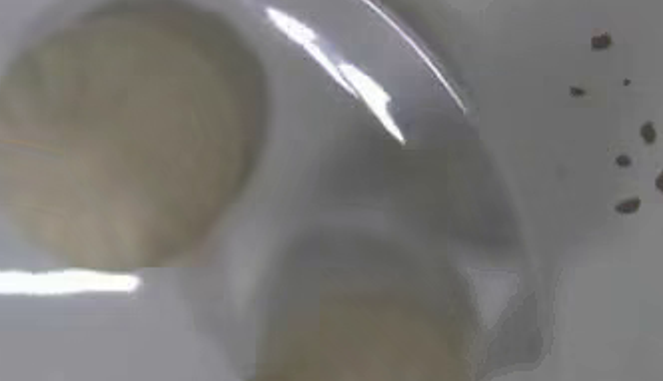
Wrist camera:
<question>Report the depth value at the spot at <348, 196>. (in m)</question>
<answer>I'd estimate 0.241 m.</answer>
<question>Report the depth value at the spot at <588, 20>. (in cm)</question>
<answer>Close to 25.8 cm.</answer>
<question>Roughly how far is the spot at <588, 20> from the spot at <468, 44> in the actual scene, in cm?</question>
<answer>About 4.8 cm.</answer>
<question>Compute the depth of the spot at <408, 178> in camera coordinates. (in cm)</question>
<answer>The spot at <408, 178> sits about 24.1 cm away.</answer>
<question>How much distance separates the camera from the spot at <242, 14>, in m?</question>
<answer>About 0.228 m from the camera.</answer>
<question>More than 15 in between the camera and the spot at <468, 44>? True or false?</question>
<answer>false</answer>
